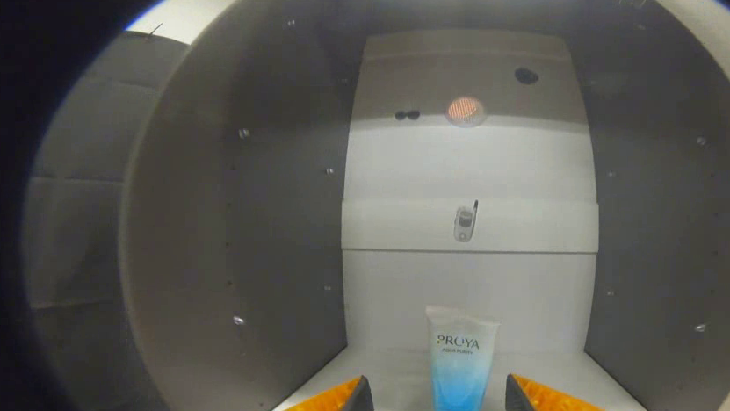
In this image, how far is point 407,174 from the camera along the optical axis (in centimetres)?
36.9

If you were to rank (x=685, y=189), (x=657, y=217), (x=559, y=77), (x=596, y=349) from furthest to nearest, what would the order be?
(x=559, y=77)
(x=596, y=349)
(x=657, y=217)
(x=685, y=189)

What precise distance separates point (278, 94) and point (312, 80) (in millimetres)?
73

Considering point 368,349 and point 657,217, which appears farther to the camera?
point 368,349

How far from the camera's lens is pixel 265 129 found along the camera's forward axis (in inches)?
9.70

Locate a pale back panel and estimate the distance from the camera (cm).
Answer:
[471, 169], 34.2 cm

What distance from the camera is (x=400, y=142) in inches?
15.16

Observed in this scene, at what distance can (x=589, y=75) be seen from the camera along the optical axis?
27.4 cm

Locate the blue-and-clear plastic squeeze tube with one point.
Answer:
[460,375]

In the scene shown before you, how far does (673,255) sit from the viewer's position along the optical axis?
121mm

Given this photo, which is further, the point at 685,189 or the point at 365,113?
the point at 365,113

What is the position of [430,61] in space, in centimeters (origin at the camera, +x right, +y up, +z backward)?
(8.4, 27.6, -40.9)

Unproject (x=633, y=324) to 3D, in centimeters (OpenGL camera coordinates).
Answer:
(24.6, -11.8, -15.7)

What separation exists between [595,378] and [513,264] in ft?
0.612

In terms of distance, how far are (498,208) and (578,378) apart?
0.252 meters

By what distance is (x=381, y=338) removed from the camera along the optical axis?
34.4cm

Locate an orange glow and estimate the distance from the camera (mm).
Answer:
(466, 110), 368 mm

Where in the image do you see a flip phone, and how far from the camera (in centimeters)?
[466,223], 32.5 centimeters

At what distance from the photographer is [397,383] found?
0.250m

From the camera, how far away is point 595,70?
0.828 feet

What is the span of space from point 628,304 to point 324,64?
472 mm
